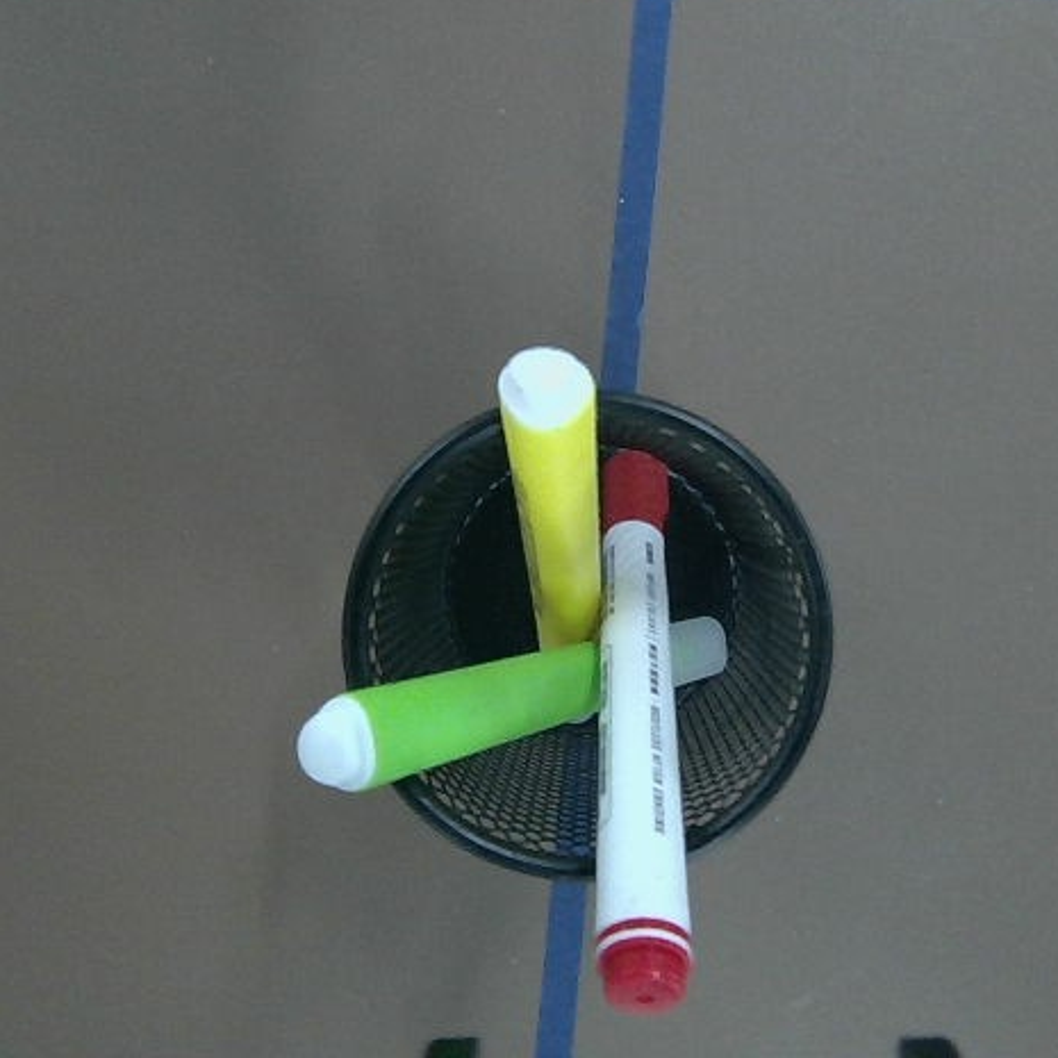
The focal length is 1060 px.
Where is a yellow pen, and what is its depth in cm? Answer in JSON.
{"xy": [547, 387], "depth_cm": 17.2}
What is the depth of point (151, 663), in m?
0.29
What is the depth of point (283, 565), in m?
0.29
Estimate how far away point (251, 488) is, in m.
0.29
